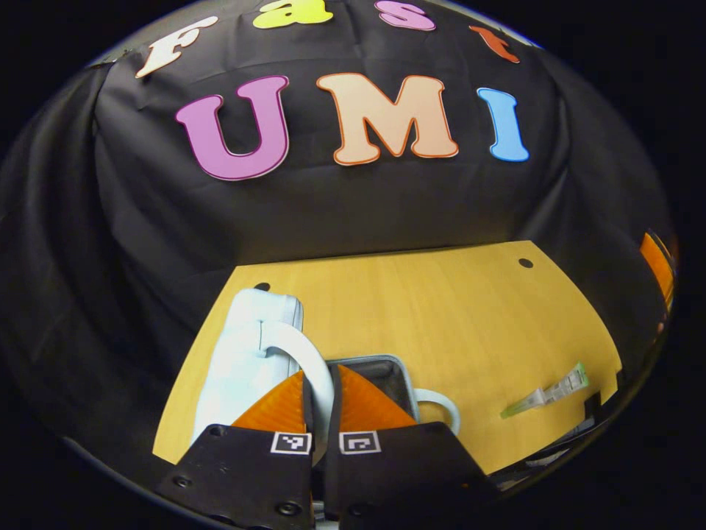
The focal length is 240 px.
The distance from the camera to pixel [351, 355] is 17.6 inches.
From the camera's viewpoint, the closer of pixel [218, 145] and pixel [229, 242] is pixel [218, 145].
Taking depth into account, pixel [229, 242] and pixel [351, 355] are 21.5 inches apart.
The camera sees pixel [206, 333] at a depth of 19.6 inches.
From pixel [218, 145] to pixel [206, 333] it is 22.0 inches.
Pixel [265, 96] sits 15.3 inches from the camera.
